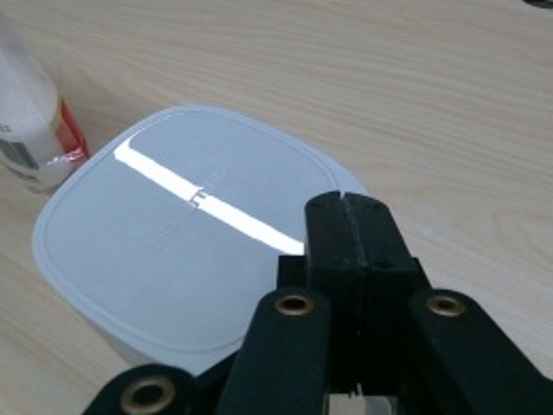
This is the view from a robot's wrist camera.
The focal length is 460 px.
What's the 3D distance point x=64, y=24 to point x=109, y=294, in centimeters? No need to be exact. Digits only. 38
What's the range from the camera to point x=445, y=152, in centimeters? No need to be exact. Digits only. 29
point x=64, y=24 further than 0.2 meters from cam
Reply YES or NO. YES.
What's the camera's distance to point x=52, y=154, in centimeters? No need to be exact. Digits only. 26
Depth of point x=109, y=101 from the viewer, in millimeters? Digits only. 356
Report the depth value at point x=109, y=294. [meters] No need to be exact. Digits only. 0.15
